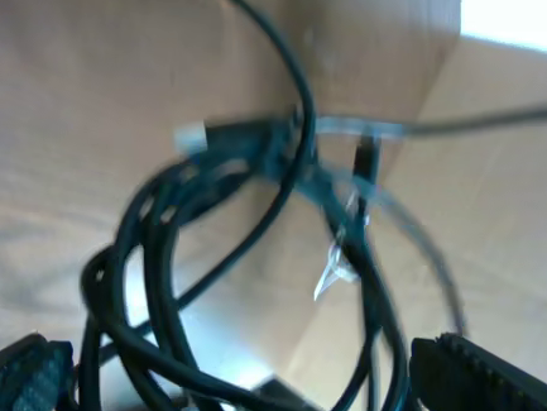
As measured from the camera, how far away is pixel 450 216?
2.724 ft

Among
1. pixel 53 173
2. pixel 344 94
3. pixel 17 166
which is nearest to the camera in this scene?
pixel 17 166

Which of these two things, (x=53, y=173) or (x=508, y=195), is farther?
(x=508, y=195)

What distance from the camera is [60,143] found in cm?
22.2

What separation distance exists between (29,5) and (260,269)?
0.415m

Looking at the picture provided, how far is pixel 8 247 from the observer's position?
0.729ft

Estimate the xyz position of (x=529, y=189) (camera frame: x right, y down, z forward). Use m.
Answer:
(0.469, -0.030, 0.784)

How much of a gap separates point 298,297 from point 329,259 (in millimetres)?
101

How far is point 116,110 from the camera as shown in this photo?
0.244 m

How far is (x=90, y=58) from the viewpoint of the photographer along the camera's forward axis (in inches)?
8.47

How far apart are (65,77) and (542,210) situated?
0.821 m

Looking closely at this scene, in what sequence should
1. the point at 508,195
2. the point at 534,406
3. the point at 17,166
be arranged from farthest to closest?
1. the point at 508,195
2. the point at 17,166
3. the point at 534,406

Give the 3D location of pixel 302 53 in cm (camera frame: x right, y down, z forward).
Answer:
(2.7, -14.4, 39.4)

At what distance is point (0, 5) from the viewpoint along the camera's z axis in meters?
0.169

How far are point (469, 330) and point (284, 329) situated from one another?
34.4 cm

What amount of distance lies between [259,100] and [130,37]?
0.506ft

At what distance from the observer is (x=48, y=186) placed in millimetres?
227

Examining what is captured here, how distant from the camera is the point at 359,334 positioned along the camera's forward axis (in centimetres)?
87.2

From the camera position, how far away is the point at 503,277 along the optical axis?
30.65 inches

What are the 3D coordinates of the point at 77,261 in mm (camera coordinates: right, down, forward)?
(-134, 38, 270)

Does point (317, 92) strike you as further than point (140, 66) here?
Yes

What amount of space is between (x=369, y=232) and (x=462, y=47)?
1.387 feet

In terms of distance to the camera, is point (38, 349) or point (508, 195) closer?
point (38, 349)
